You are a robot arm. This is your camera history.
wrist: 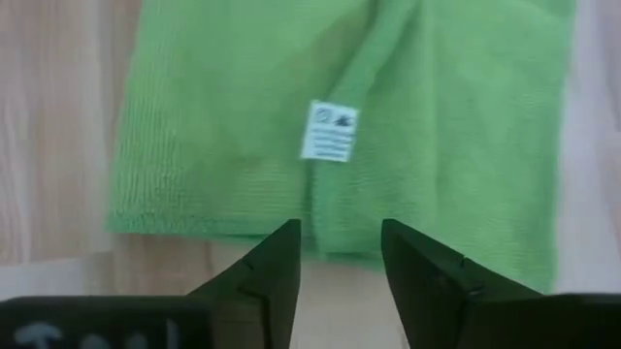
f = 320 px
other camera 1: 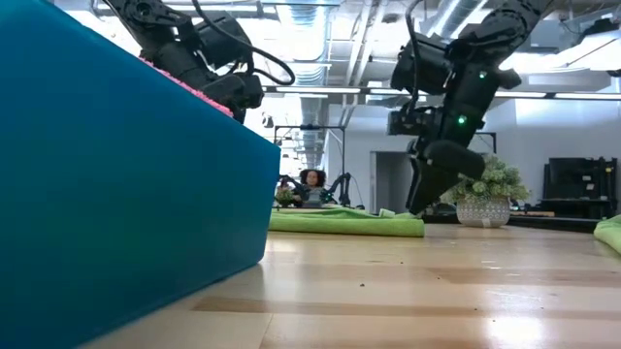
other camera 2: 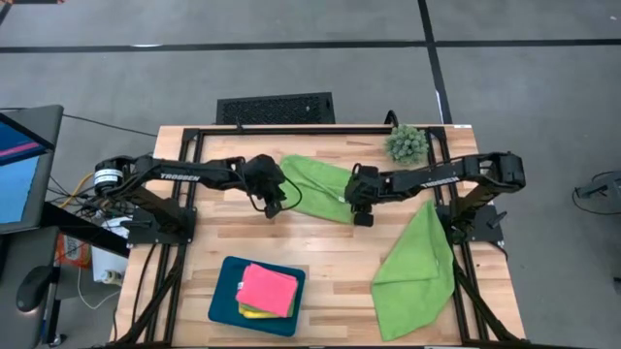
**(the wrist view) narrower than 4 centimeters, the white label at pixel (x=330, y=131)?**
Yes.

